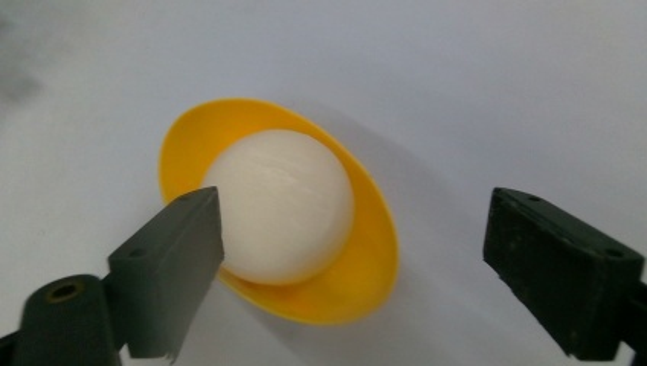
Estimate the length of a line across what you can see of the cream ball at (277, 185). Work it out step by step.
Actual size ~ 7.2 cm
Edge pixels: (264, 131), (300, 279)
Apparent size = sqrt((300 - 264)**2 + (279 - 131)**2) = 152 px
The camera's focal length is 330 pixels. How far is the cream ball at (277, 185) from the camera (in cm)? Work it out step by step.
Distance from the camera = focal length * actual size / apparent size = 330 * 7.2 / 152 = 15.6 cm
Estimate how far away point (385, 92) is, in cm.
21.9
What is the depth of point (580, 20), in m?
0.214
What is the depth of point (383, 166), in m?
0.200
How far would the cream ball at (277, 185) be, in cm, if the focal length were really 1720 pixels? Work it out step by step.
Distance from the camera = focal length * actual size / apparent size = 1720 * 7.2 / 152 = 81.5 cm
